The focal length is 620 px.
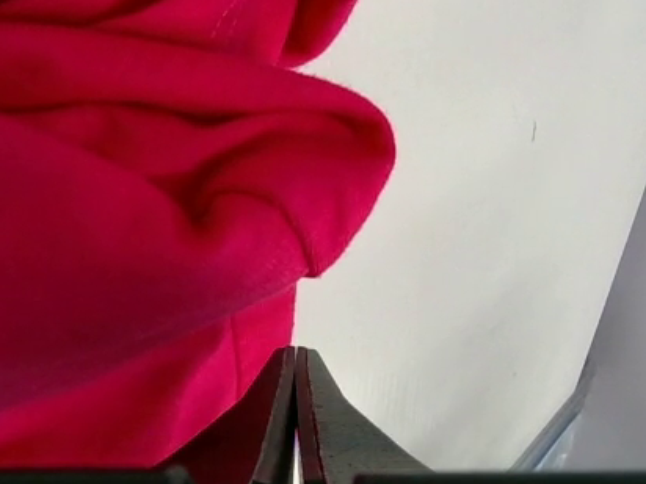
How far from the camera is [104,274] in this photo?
0.364ft

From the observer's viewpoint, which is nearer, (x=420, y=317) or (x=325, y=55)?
(x=325, y=55)

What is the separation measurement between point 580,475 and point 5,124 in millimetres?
100

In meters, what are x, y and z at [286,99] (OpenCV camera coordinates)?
(-0.008, -0.030, 0.133)

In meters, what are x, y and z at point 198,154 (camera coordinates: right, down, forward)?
(-0.025, -0.017, 0.124)

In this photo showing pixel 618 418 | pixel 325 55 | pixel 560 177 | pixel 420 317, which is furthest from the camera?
pixel 618 418

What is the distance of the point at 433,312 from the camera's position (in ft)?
1.098

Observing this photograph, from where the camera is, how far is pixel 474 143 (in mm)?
295

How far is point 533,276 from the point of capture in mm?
439

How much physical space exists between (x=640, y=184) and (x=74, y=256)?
582mm

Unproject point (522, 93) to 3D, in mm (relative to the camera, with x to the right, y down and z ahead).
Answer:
(99, -73, 313)

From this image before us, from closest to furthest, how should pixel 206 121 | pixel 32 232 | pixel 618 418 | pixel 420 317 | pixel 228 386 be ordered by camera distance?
pixel 32 232
pixel 206 121
pixel 228 386
pixel 420 317
pixel 618 418

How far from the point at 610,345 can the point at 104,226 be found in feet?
2.542

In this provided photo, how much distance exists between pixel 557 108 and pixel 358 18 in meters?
0.193

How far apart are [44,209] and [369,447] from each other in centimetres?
6.8

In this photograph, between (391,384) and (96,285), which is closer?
(96,285)

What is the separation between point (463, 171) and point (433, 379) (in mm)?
140

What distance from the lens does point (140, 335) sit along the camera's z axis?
4.68 inches

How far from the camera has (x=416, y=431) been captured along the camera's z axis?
0.388 meters

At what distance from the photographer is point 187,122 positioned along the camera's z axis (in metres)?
0.124

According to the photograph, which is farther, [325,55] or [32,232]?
[325,55]

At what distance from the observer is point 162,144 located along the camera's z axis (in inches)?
4.72

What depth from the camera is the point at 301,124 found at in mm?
137
